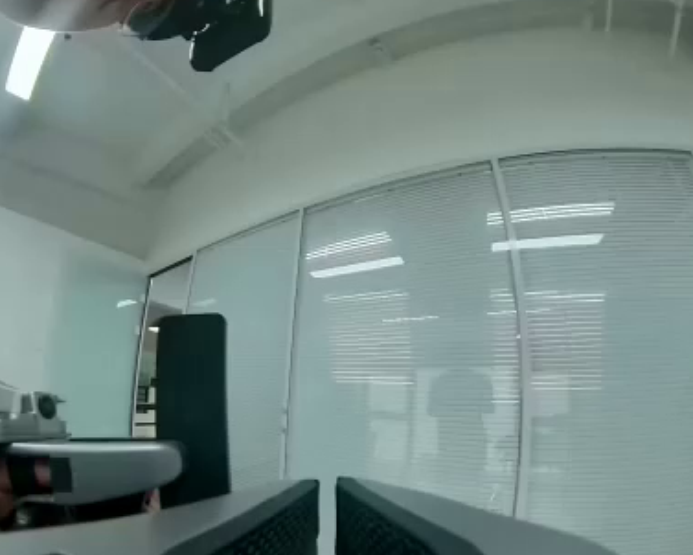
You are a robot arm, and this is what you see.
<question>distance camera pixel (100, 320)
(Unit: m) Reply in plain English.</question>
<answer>2.03 m or so.</answer>
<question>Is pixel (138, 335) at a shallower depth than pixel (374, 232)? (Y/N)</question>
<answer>N</answer>
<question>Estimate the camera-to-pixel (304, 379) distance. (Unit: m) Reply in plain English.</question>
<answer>The depth is 1.28 m.</answer>
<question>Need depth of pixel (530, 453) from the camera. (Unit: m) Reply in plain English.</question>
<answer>It's about 0.75 m away.</answer>
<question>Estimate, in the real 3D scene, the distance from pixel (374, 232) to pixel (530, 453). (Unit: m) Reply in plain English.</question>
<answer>My estimate is 1.18 m.</answer>
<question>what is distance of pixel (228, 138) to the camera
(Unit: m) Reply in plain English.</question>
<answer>I'd estimate 2.28 m.</answer>
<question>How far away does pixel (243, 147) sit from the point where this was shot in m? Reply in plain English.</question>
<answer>It's about 2.32 m away.</answer>
